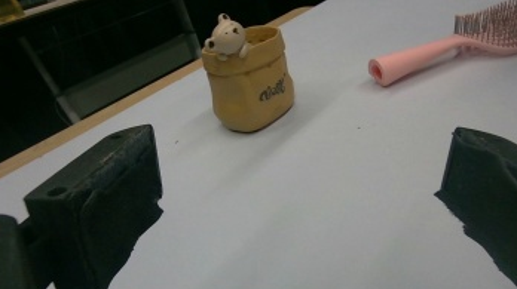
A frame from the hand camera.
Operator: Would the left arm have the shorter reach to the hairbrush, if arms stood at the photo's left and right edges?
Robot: no
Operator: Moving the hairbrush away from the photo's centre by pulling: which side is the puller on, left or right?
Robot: right
